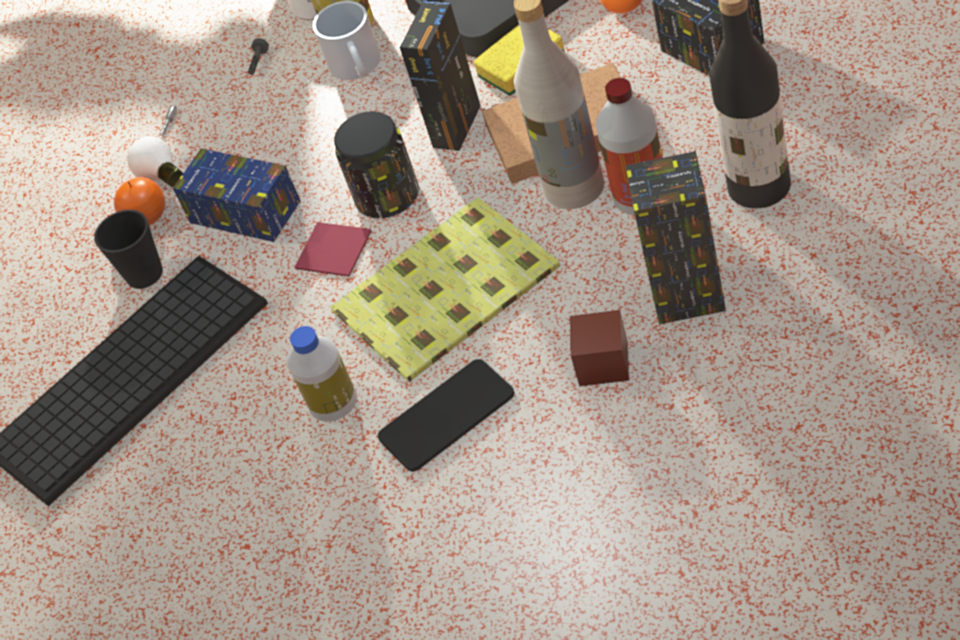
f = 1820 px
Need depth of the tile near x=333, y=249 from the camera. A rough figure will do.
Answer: 2.2 m or so.
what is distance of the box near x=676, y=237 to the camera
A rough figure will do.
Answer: It's 2.0 m away.
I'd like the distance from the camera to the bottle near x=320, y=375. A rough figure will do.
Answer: Maybe 2.0 m.
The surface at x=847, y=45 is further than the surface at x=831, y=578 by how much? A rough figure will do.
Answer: Approximately 0.5 m.
